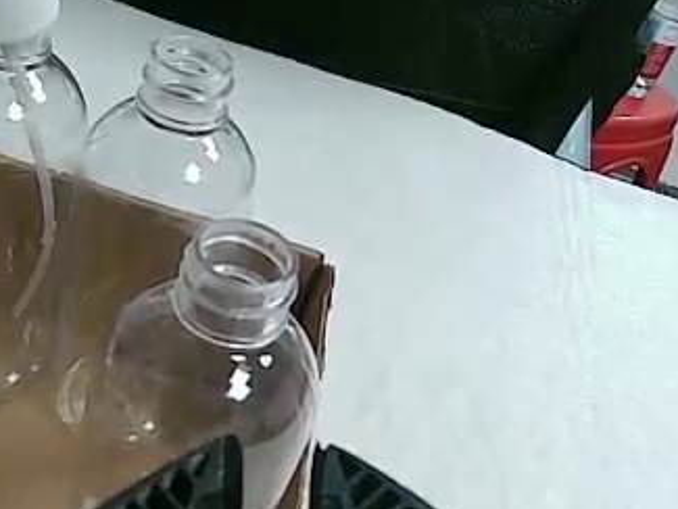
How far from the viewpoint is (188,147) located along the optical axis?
19.7 cm

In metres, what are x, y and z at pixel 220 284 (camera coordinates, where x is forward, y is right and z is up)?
(0.144, -0.018, -0.005)

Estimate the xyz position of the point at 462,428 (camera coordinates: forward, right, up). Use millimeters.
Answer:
(297, 39, -55)

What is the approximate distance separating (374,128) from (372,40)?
0.666 ft

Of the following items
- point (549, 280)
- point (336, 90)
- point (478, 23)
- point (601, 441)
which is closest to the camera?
point (601, 441)

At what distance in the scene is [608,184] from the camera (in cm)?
45.6

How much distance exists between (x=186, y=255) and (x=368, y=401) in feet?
0.52

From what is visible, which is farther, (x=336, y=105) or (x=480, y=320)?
(x=336, y=105)

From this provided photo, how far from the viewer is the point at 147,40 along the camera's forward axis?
0.43 meters

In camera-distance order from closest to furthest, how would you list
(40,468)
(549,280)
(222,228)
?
1. (222,228)
2. (40,468)
3. (549,280)

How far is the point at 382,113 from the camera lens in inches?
17.50

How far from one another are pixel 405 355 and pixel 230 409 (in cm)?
17.0

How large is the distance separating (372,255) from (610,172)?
3.973 ft

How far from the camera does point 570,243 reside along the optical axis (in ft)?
1.33

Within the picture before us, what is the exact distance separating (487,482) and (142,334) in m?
0.16

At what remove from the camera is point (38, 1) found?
7.36 inches

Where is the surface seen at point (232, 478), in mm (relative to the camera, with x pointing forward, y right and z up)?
(130, -15, -31)

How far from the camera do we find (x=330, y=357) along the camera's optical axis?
305mm

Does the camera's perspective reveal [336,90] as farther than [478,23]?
No

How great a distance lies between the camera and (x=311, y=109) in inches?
16.89

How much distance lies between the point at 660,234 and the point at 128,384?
333 millimetres

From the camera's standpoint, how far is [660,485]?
0.31 metres

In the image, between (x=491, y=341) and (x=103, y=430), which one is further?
(x=491, y=341)
